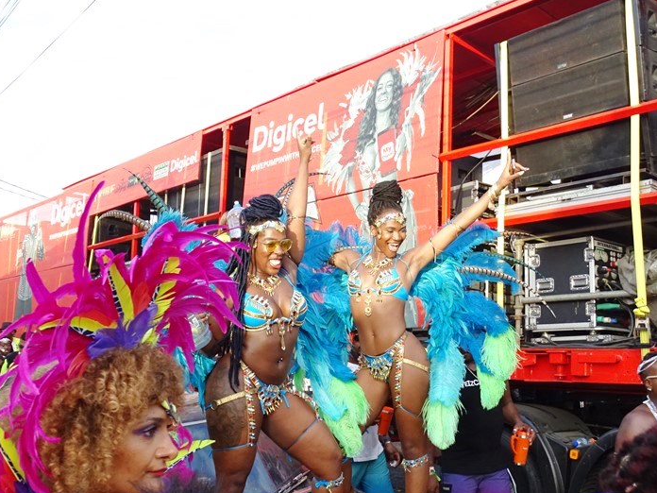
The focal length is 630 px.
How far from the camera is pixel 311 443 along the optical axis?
2.96 meters

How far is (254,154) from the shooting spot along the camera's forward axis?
23.8 feet

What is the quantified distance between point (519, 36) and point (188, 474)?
15.7 feet

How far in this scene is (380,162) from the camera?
5752 mm

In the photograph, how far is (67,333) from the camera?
172cm

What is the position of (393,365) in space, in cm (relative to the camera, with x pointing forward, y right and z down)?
(338, 35, 65)

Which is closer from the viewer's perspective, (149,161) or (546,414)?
(546,414)

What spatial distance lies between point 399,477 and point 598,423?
187cm

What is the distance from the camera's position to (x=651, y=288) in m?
4.38

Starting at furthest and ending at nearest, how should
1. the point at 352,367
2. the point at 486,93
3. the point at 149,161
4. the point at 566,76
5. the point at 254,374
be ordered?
the point at 149,161 → the point at 486,93 → the point at 566,76 → the point at 352,367 → the point at 254,374

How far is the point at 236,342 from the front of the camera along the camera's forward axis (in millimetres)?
3007

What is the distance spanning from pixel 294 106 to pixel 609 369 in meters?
4.25

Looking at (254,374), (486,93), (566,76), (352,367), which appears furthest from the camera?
(486,93)

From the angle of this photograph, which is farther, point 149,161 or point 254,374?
point 149,161

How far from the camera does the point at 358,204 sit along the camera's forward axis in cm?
587

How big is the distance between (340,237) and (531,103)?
2170 millimetres

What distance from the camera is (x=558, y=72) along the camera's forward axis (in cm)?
489

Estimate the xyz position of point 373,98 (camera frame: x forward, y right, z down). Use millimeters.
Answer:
(5938, 427, -1382)

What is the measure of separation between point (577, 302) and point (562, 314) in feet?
0.51

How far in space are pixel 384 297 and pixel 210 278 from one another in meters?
1.51

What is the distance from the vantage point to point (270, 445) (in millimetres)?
4046

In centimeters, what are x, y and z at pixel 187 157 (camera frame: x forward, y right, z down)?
(842, -182, -115)

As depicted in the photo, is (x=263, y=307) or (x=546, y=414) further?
(x=546, y=414)
